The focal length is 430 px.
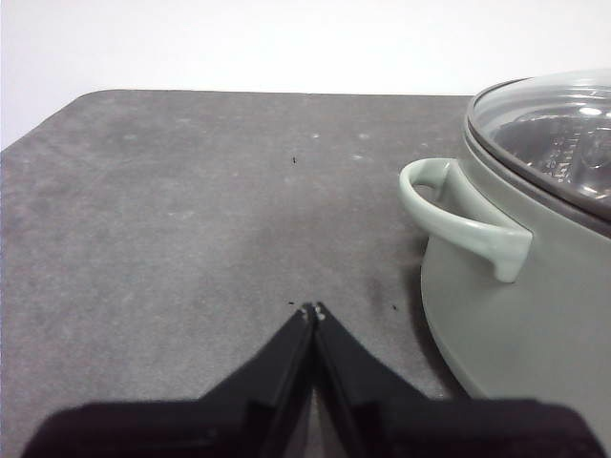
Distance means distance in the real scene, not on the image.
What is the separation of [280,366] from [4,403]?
230 mm

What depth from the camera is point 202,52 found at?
707mm

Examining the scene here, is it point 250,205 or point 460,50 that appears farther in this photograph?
point 460,50

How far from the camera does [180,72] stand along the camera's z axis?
2.375 feet

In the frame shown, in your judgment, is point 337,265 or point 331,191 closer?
point 337,265

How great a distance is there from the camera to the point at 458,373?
23.7cm

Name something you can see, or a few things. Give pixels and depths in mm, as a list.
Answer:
- lid (554, 128): 284 mm

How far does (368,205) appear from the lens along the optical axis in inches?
16.85

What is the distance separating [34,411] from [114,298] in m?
0.090

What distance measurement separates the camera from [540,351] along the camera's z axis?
0.592ft

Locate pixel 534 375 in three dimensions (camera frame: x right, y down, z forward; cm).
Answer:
(9.5, 6.2, 18.6)

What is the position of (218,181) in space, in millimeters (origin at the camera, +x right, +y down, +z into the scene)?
(-101, -51, 464)

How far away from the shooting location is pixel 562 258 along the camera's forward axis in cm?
16.3

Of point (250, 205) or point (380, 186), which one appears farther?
point (380, 186)

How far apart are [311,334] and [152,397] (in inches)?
6.94

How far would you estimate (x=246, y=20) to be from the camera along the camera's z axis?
681 mm

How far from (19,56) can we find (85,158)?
13.97 inches

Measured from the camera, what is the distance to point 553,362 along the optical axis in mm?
177
